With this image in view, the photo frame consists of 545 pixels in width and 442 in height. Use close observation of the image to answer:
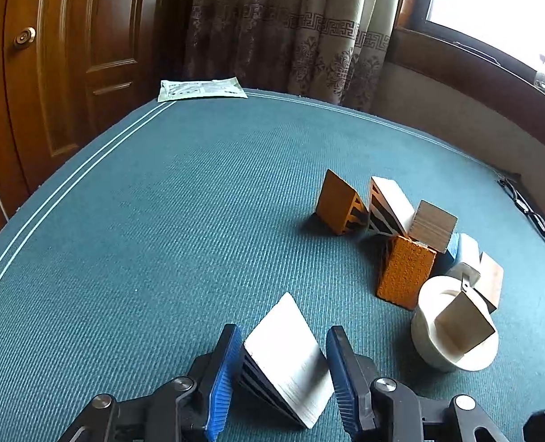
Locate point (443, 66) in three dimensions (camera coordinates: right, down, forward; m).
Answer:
(0.413, -0.407, 0.507)

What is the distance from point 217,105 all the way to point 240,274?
310 millimetres

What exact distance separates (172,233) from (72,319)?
0.283ft

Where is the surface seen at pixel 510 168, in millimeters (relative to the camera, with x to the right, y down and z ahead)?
(564, -153, 469)

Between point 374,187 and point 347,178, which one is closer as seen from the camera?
point 374,187

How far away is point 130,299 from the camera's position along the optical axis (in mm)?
134

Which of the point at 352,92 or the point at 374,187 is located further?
the point at 352,92

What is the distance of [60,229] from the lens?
0.164 meters

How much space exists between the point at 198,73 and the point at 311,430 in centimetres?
91.8

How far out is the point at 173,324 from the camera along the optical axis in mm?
128

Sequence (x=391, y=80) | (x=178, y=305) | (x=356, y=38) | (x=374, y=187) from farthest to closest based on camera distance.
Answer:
1. (x=391, y=80)
2. (x=356, y=38)
3. (x=374, y=187)
4. (x=178, y=305)

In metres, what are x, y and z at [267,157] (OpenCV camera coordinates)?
(-0.005, -0.064, 0.273)

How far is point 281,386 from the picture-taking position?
87mm

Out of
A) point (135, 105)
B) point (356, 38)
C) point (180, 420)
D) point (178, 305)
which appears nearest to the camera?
point (180, 420)

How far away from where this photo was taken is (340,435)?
0.093 meters

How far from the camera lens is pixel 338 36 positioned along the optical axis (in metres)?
0.552

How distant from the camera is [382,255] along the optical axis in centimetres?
18.9

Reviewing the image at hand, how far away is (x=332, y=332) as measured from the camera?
105 millimetres

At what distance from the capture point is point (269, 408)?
0.333 ft

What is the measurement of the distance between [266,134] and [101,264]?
233 mm

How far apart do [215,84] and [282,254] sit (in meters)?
0.406

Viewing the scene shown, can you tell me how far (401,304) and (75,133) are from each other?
103.3 centimetres

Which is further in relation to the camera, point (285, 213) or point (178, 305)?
point (285, 213)
